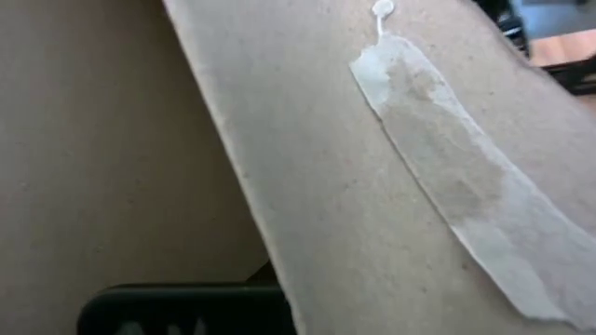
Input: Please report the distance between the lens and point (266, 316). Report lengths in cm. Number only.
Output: 3.6
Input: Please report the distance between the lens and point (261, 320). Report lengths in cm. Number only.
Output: 3.6
